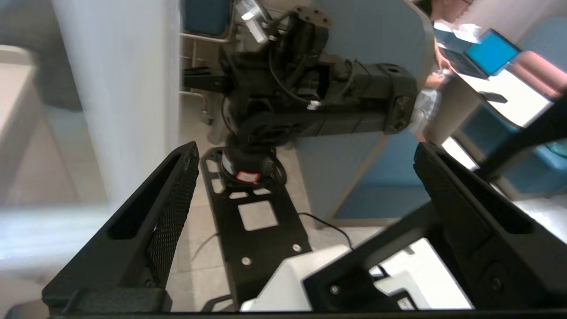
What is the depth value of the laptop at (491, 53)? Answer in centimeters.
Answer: 199.6 centimeters.
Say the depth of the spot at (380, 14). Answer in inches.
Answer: 40.9 inches.
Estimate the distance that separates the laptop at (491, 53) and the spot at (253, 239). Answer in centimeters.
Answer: 229.5 centimeters.
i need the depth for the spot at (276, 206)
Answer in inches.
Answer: 21.6 inches.
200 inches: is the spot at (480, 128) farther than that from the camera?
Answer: No.
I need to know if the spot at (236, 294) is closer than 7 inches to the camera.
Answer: No.
